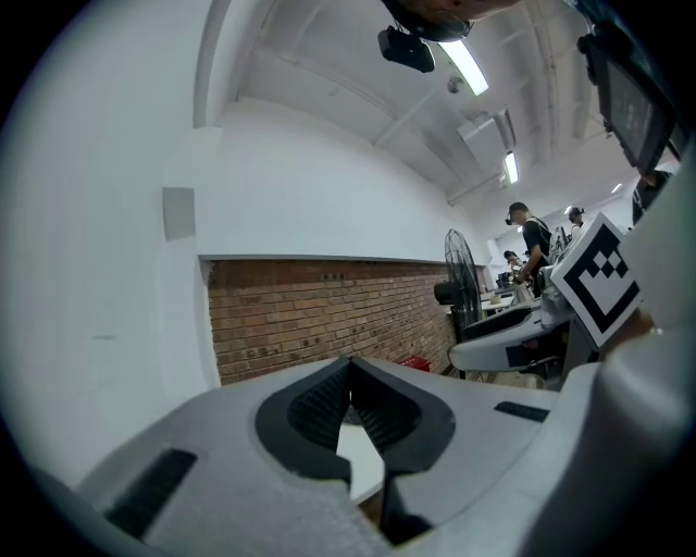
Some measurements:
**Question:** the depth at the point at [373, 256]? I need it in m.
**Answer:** 1.26 metres

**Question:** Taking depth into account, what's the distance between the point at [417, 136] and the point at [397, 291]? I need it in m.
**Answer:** 2.28 metres

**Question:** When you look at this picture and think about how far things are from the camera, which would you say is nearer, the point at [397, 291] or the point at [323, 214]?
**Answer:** the point at [323, 214]

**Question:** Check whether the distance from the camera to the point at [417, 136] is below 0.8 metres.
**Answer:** no

